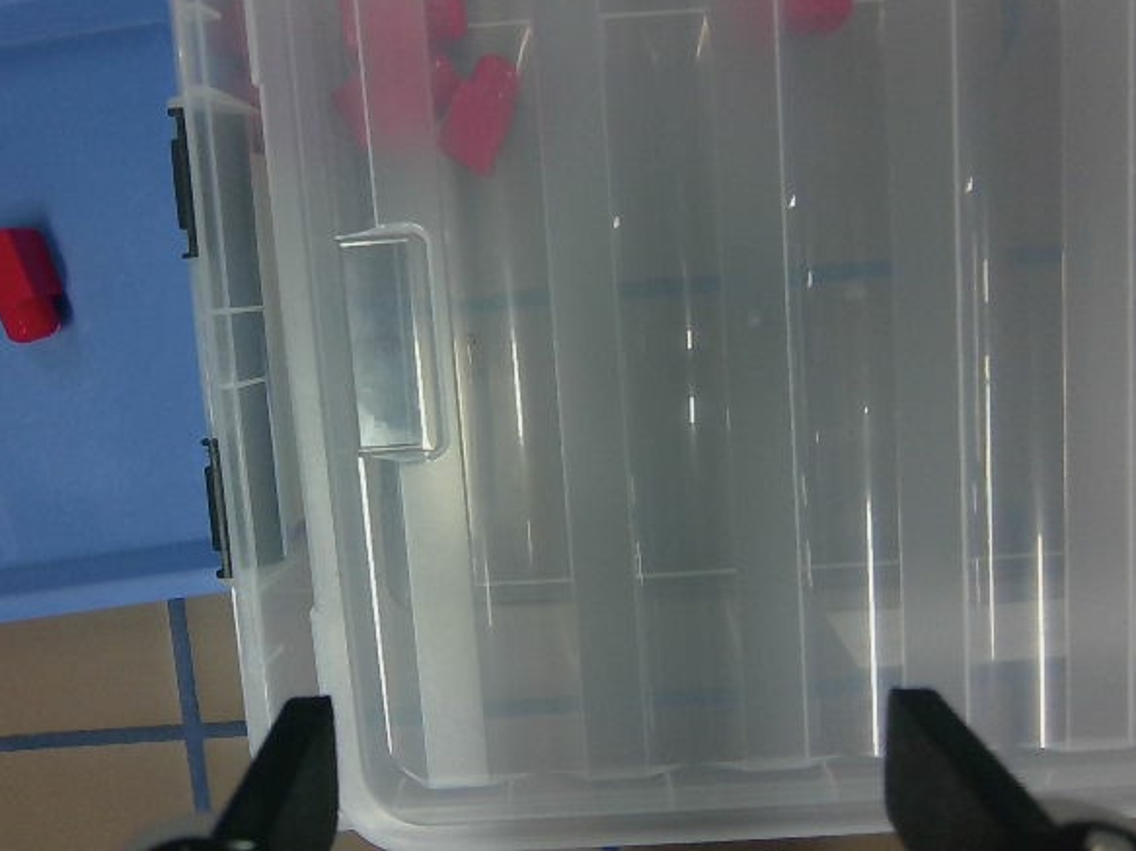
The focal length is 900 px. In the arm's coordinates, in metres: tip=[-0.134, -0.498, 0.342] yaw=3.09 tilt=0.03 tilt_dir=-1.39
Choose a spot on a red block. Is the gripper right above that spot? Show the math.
Red block: pixel (6, 279)
Spot straight below the gripper: (567, 439)
Gap right in the image ≈ -0.288 m
Gap up in the image ≈ 0.093 m
Image right, in the arm's axes = (cos(yaw), sin(yaw)) = (cos(3.09), sin(3.09)) = (-0.999, 0.052)
Image up, in the arm's axes = (-sin(yaw), cos(yaw)) = (-0.052, -0.999)
Move = gap right × image right + gap up × image up = -0.288 × (-0.999, 0.052) + 0.093 × (-0.052, -0.999) = (0.283, -0.108) m
Goal = tip + move = (-0.134, -0.498) + (0.283, -0.108) = (0.149, -0.606) m
Length of the move = √(0.283² + (-0.108)²) = 0.303 m
Lined up (within 0.02 m)? 0.303 ≥ 0.02, so no
